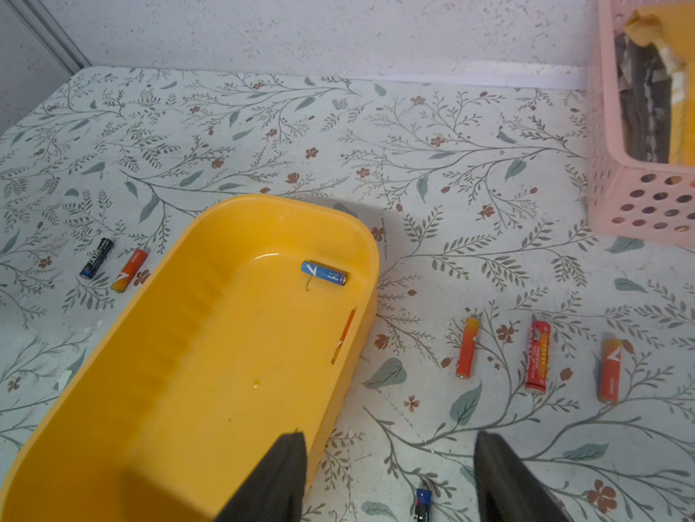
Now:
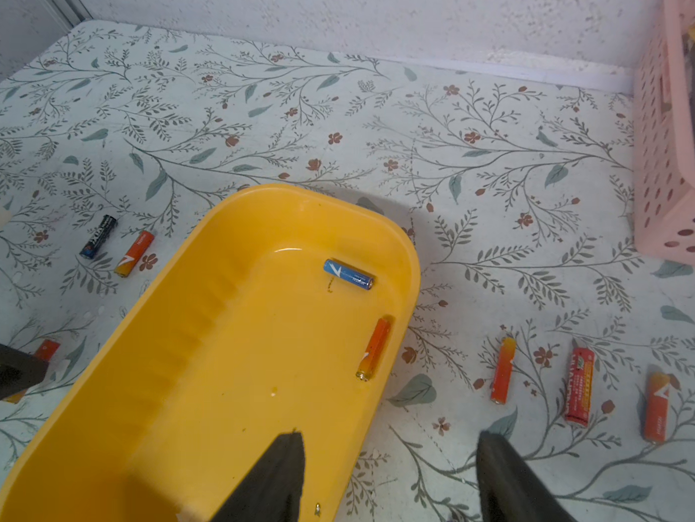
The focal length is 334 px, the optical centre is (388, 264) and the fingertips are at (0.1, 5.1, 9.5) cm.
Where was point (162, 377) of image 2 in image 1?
[153, 377]
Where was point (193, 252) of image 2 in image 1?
[176, 262]
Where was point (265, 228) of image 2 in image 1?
[245, 237]
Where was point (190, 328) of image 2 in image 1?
[178, 332]
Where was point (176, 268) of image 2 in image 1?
[160, 277]
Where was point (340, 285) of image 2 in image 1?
[317, 283]
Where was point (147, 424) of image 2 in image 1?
[140, 420]
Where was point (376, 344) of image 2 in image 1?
[348, 333]
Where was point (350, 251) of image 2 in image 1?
[324, 252]
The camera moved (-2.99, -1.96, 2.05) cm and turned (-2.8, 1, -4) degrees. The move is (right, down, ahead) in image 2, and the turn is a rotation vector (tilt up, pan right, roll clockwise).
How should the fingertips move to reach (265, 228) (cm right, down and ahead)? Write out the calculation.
Match in image 1: (245, 237)
Lens distortion: small
Corrected for the turn = (245, 237) rotated by (2.8, -1, 4) degrees = (240, 210)
Shift in x = 240 - 265 = -25 px
Pixels from centre = 240 - 388 = -148 px
Depth = (focal length * move right - pixels from centre * move ahead) / shift = (334 * (-2.99) - (-148) * 2.05) / (-25) = (-998.66 - (-303.4)) / (-25) = -695.26 / (-25) = 27.8 cm
Right of the camera ~ -10.2 cm
Down from the camera ~ -2.8 cm
Offset = (right, down, depth) - fingertips = (-10.2, -2.8, 27.8) - (0.1, 5.1, 9.5) = (-10.3, -7.9, 18.3) cm
Between the fingers? no
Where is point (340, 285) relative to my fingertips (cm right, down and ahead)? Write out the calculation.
Match in image 1: (317, 283)
Lens distortion: small
Corrected for the turn = (317, 283) rotated by (2.8, -1, 4) degrees = (310, 261)
Shift in x = 310 - 340 = -30 px
Pixels from centre = 310 - 388 = -78 px
Depth = (focal length * move right - pixels from centre * move ahead) / shift = (334 * (-2.99) - (-78) * 2.05) / (-30) = (-998.66 - (-159.9)) / (-30) = -838.76 / (-30) = 28.0 cm
Right of the camera ~ -4.0 cm
Down from the camera ~ 1.6 cm
Offset = (right, down, depth) - fingertips = (-4.0, 1.6, 28.0) - (0.1, 5.1, 9.5) = (-4.1, -3.5, 18.5) cm
Between the fingers? no
